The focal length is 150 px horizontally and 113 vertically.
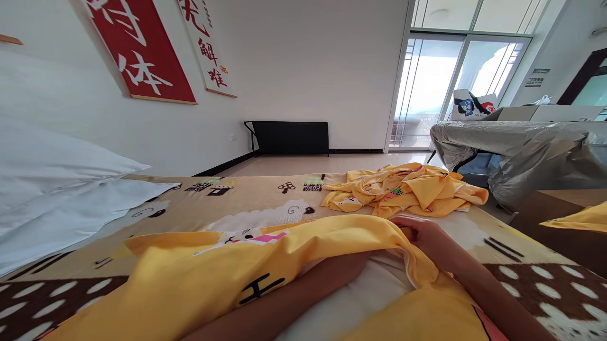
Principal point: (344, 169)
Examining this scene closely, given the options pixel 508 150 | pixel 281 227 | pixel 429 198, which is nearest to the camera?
pixel 281 227

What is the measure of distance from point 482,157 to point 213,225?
7.991ft

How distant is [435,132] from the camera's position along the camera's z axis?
4.735 ft

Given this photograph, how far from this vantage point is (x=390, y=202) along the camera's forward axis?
55.9 centimetres

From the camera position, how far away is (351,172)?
2.969ft

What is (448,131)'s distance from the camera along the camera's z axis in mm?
1281

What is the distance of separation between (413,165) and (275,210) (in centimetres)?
66.5

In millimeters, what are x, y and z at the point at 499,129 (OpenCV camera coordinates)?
(884, -301, 867)

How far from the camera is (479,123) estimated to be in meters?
1.024

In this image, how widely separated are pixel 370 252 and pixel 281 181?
716 millimetres

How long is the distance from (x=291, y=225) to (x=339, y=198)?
26.7 cm

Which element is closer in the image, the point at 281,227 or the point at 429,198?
the point at 281,227

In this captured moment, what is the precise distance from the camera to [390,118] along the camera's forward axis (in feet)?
7.915

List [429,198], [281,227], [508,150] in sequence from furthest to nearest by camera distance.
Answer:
1. [508,150]
2. [429,198]
3. [281,227]

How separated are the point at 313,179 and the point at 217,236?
54.2cm

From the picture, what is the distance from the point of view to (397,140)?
315.9 cm

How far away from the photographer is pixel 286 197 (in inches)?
26.52

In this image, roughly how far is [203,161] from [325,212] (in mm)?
1789

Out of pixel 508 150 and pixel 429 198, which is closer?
pixel 429 198

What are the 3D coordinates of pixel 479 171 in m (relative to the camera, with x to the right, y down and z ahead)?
(1.659, 0.031, 1.867)

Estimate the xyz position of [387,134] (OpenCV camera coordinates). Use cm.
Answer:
(74.2, -78.3, 260.3)

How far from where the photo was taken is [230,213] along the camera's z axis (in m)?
0.567
